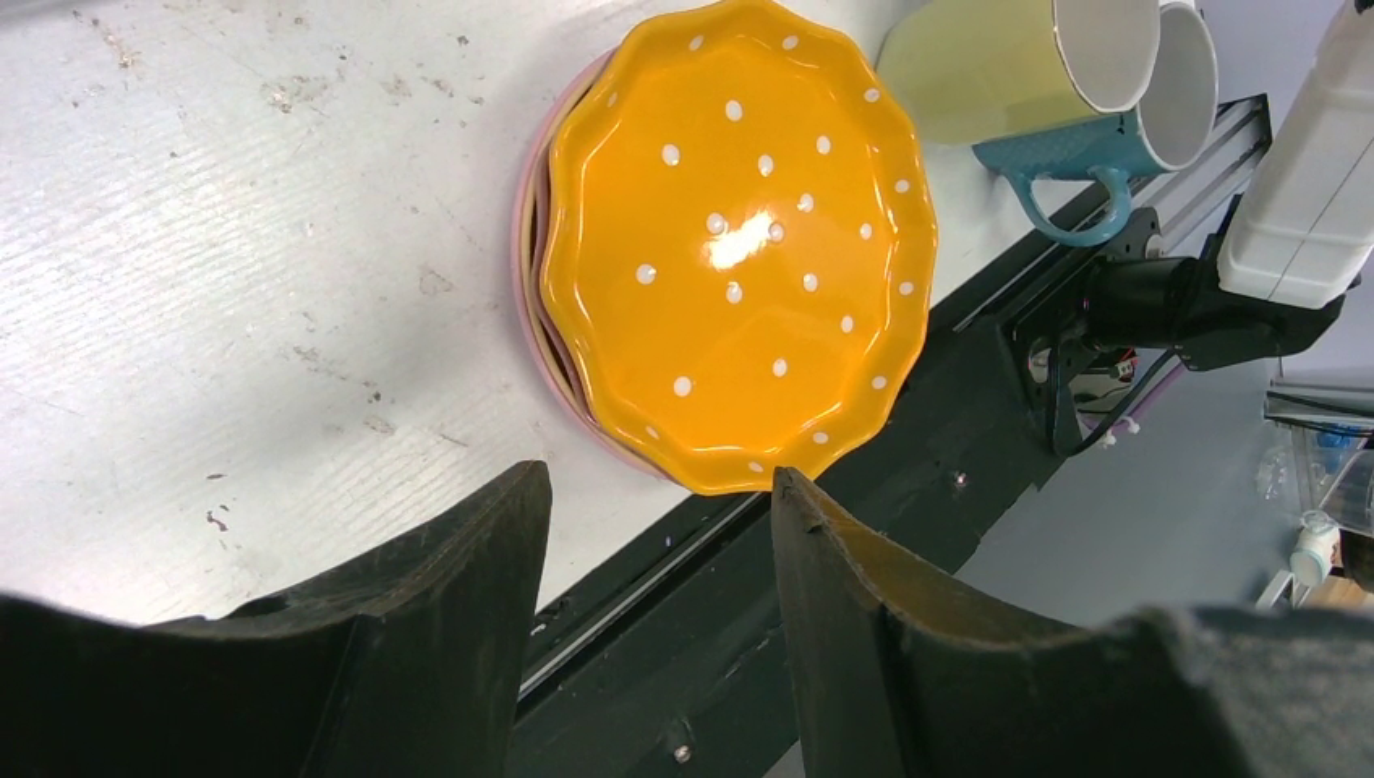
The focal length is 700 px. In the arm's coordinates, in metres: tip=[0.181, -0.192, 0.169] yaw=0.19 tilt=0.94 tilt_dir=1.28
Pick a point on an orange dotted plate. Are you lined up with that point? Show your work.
Orange dotted plate: at (736, 243)
Going straight down, the gripper lands at: (461, 409)
Offset right in the picture: about 0.101 m
Offset up in the picture: about 0.068 m
Picture right, in the arm's axes = (cos(yaw), sin(yaw)) = (cos(0.19), sin(0.19)) = (0.982, 0.189)
Picture up, in the arm's axes = (-sin(yaw), cos(yaw)) = (-0.189, 0.982)
Move = offset right * picture right + offset up * picture up = 0.101 * (0.982, 0.189) + 0.068 * (-0.189, 0.982) = (0.086, 0.086) m
Target = tip + move = (0.181, -0.192) + (0.086, 0.086) = (0.267, -0.106) m
Length of the move = sqrt(0.086^2 + 0.086^2) = 0.122 m
Lined up (within 0.02 m)? 0.122 >= 0.02, so no
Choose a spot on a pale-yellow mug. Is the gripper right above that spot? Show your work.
Pale-yellow mug: at (1005, 67)
Going straight down, the gripper lands at: (461, 409)
Offset right in the picture: about 0.214 m
Offset up in the picture: about 0.149 m
Picture right, in the arm's axes = (cos(yaw), sin(yaw)) = (cos(0.19), sin(0.19)) = (0.982, 0.189)
Picture up, in the arm's axes = (-sin(yaw), cos(yaw)) = (-0.189, 0.982)
Move = offset right * picture right + offset up * picture up = 0.214 * (0.982, 0.189) + 0.149 * (-0.189, 0.982) = (0.182, 0.187) m
Target = tip + move = (0.181, -0.192) + (0.182, 0.187) = (0.363, -0.005) m
Length of the move = sqrt(0.182^2 + 0.187^2) = 0.261 m
Lined up (within 0.02 m)? 0.261 >= 0.02, so no
